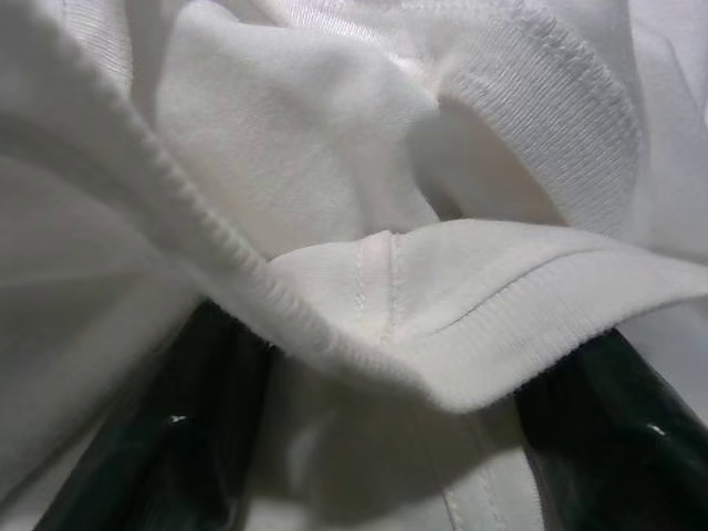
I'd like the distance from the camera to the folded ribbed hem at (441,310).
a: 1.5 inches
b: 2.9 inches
b
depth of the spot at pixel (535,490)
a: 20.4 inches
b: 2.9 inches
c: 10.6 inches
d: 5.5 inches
b
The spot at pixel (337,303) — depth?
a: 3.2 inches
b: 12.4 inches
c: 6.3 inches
a
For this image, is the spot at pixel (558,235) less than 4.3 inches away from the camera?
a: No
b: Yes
b
